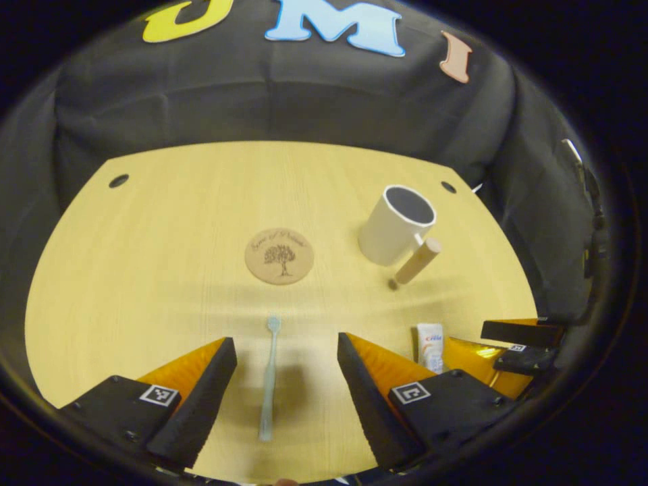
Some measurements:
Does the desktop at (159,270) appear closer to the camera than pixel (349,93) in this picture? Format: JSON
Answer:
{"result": true}
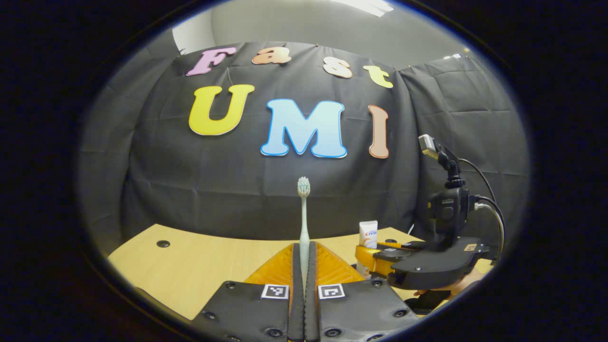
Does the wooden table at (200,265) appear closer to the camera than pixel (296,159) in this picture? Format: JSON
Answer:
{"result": true}
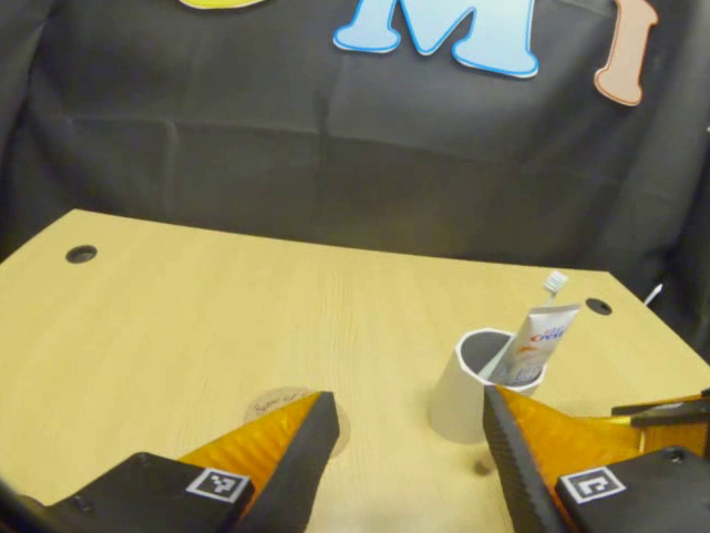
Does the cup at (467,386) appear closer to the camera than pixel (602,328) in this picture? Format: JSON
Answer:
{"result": true}
